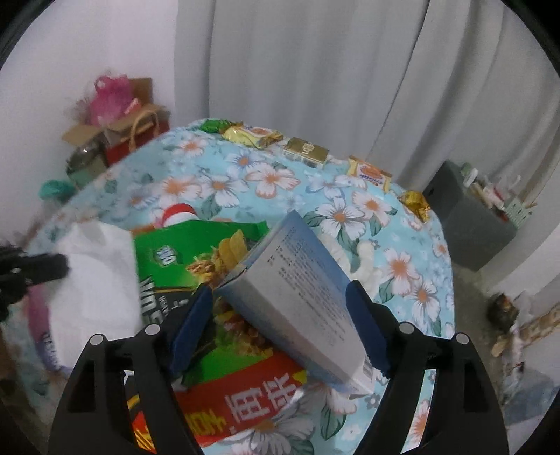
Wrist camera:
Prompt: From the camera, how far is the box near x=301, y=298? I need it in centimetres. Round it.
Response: 11

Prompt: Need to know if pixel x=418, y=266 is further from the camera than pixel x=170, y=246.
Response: yes

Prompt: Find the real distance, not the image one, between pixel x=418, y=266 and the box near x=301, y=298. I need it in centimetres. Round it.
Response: 22

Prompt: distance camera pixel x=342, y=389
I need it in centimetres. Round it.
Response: 12

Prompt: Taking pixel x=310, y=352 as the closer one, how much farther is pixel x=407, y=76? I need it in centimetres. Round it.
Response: 50

